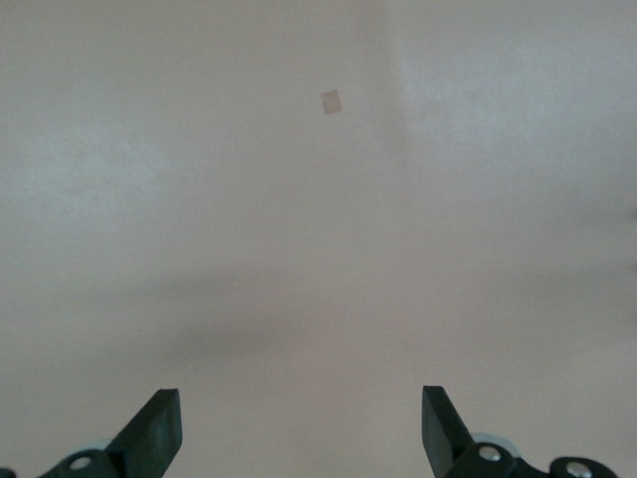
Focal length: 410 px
Q: How far does the camera sit from the surface at column 228, row 52?
[A] 1147 mm
[B] 559 mm
A: B
Q: What depth would a depth sensor at the camera report for the surface at column 30, row 132?
[A] 586 mm
[B] 413 mm
A: A
Q: The surface at column 399, row 237: less than 400 mm from camera?
[A] Yes
[B] No
A: B
